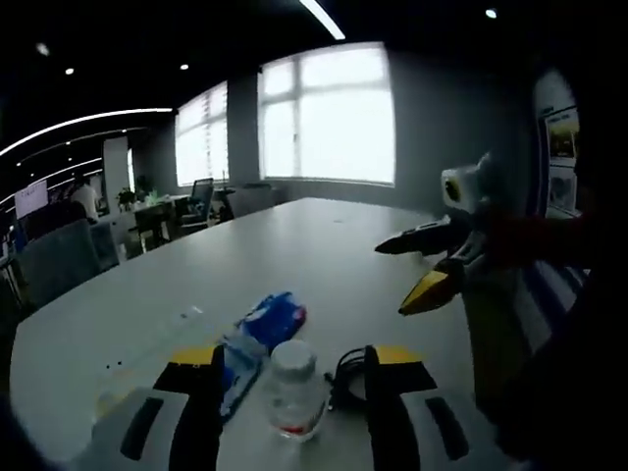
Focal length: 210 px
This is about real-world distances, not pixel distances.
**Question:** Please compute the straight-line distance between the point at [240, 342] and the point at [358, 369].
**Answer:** About 21 centimeters.

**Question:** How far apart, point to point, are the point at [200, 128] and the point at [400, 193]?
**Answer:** About 322 centimeters.

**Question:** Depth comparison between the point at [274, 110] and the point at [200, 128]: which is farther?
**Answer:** The point at [200, 128].

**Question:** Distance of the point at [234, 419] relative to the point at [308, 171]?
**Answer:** About 227 centimeters.

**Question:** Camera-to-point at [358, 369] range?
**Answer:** About 29 centimeters.

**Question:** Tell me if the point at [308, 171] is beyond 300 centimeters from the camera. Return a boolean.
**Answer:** False

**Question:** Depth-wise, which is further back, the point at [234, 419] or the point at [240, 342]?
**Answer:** The point at [240, 342].

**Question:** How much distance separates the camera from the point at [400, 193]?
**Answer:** About 176 centimeters.

